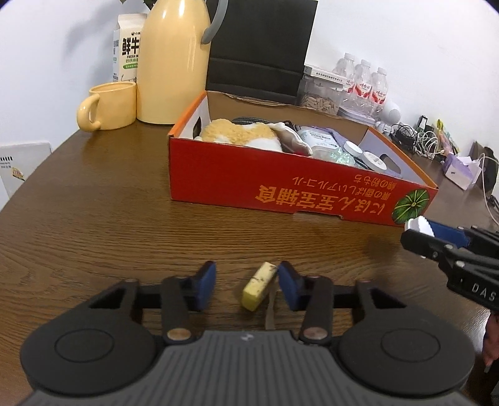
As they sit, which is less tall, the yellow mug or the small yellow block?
the small yellow block

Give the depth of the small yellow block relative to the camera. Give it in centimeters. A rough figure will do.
15 centimetres

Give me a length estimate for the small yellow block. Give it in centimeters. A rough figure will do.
4 centimetres

